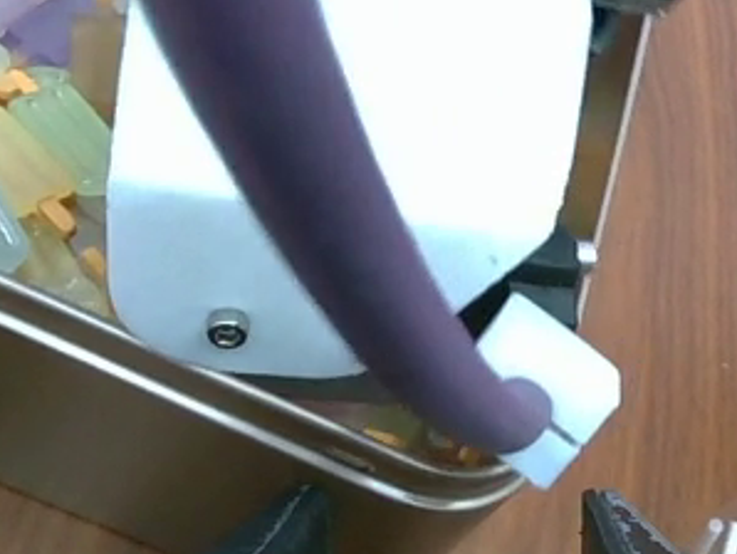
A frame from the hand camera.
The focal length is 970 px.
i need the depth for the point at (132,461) 15.3 cm.
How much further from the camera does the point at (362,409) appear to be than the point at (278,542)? 2.2 cm.
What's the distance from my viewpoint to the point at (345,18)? 12.6 cm.
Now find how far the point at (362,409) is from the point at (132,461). 3.9 cm.
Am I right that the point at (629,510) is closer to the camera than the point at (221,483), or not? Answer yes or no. Yes.
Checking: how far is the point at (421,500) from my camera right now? 13.7 cm.
